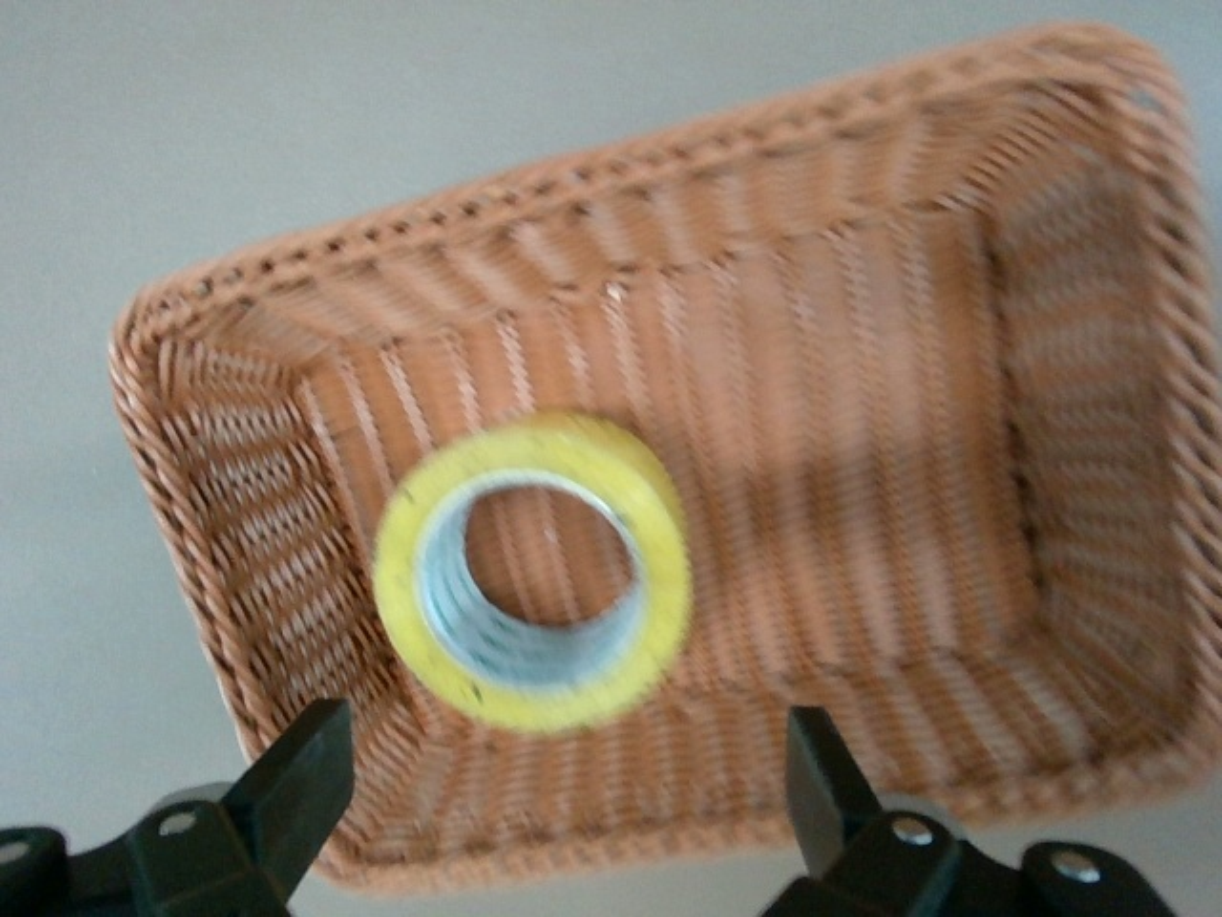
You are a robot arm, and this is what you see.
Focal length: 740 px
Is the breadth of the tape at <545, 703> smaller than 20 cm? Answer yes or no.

Yes.

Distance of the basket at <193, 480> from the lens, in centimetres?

26.7 cm.

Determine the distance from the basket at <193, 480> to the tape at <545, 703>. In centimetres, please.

15.1 cm.

